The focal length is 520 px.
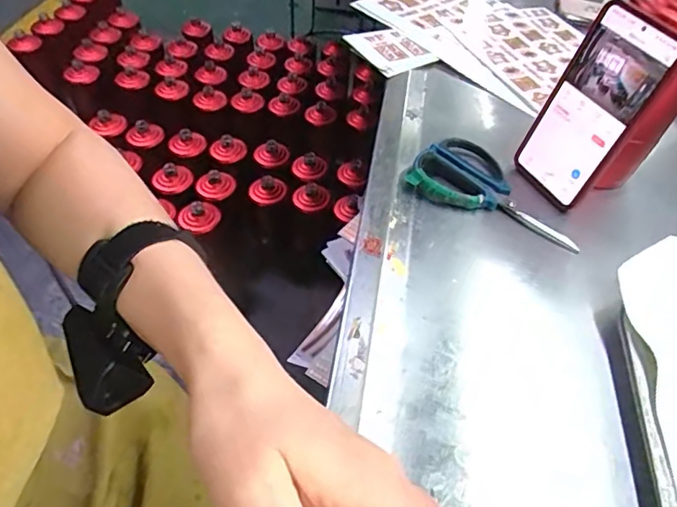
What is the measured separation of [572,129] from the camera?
45.7 centimetres

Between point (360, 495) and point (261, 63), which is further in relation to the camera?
point (261, 63)

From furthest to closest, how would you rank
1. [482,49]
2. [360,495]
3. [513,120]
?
[482,49], [513,120], [360,495]

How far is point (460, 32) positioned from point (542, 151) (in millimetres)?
283

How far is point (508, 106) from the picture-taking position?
1.971ft

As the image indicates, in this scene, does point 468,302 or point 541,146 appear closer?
point 468,302

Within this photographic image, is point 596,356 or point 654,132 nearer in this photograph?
point 596,356

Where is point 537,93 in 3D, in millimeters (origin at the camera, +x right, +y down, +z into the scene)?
(237, -190, 606)

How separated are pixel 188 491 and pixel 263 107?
1.027 m

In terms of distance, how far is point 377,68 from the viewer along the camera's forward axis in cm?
59.4

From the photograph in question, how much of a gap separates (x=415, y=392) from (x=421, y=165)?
220mm

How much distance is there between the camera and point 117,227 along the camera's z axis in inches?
11.69

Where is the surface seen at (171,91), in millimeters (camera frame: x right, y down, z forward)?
(-406, -396, 1299)

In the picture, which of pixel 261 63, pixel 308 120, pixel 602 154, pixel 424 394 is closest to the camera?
pixel 424 394

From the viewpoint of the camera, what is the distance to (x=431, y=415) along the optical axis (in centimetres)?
34.5

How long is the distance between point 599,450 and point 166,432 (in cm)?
32.6

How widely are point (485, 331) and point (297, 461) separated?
0.754 ft

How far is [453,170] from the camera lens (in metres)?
0.488

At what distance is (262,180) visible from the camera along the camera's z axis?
108.5 centimetres

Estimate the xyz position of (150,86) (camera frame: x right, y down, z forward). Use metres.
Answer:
(-0.464, -0.415, 1.318)

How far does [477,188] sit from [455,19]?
34.1 centimetres

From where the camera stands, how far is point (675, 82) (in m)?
0.407

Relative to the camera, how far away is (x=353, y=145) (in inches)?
47.16
